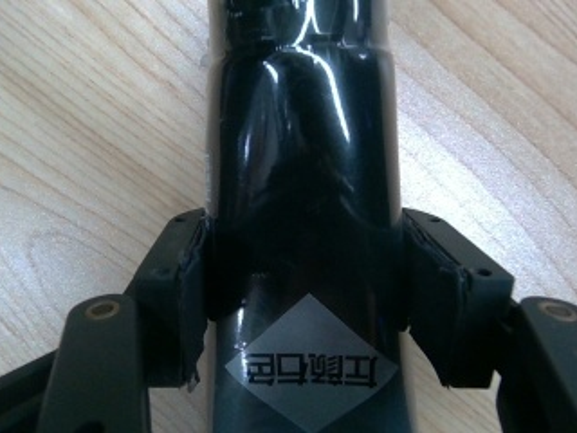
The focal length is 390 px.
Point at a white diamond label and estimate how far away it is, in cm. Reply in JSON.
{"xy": [309, 367], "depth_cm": 7.6}
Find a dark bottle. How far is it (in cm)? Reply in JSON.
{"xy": [305, 304], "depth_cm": 7.5}
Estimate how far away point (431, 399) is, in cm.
11.2
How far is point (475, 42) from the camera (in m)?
0.106
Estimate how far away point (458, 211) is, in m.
0.109
